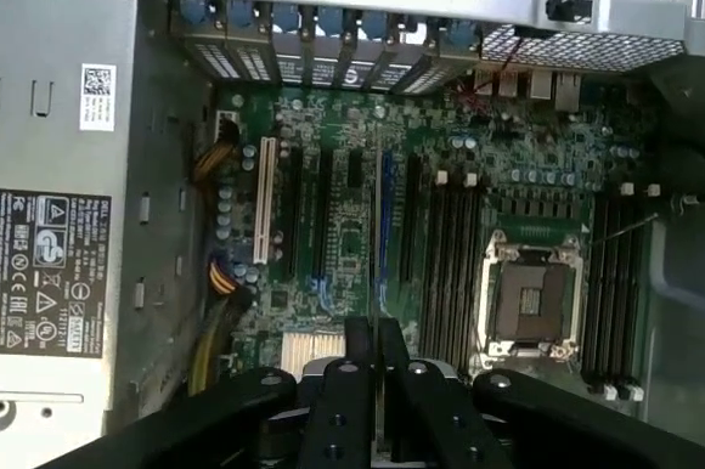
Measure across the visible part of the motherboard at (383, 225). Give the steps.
Real span ≈ 31.1 cm
Edges: (212, 218), (638, 236)
Span in the image = √((638 − 212)² + (236 − 218)²) = 426 px
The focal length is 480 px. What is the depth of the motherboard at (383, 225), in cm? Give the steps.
Distance = focal length × real span ÷ span in the image = 480 × 31.1 ÷ 426 = 35.0 cm
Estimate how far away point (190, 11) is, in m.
0.213
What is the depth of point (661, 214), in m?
0.349
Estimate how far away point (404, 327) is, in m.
0.344
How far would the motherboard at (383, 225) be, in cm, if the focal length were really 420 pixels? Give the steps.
Distance = focal length × real span ÷ span in the image = 420 × 31.1 ÷ 426 = 30.7 cm
